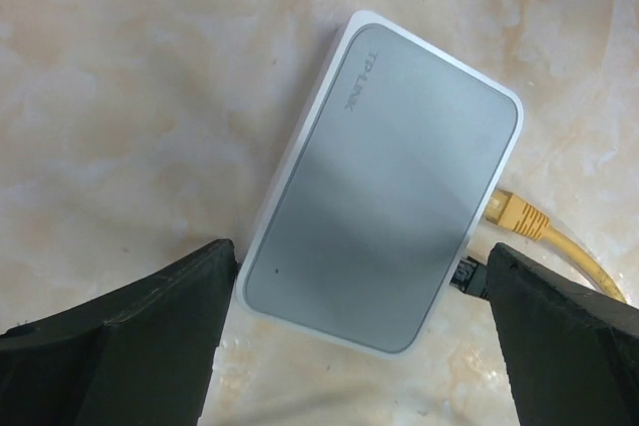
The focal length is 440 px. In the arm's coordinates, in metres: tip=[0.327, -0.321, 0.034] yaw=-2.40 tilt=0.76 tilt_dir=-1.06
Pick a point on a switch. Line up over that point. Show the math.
Switch: pixel (391, 209)
Going straight down, the gripper lands at: (356, 255)
Gap right in the picture ≈ 0.011 m
Gap up in the picture ≈ 0.017 m
Picture right, in the arm's axes = (cos(yaw), sin(yaw)) = (cos(-2.40), sin(-2.40)) = (-0.737, -0.675)
Picture up, in the arm's axes = (-sin(yaw), cos(yaw)) = (0.675, -0.737)
Move = gap right × picture right + gap up × picture up = 0.011 × (-0.737, -0.675) + 0.017 × (0.675, -0.737) = (0.003, -0.020) m
Target = tip + move = (0.327, -0.321) + (0.003, -0.020) = (0.330, -0.341) m
Length of the move = √(0.003² + (-0.020)²) = 0.02022 m
Lined up before moving (within 0.02 m)? 0.02022 ≥ 0.02, so no
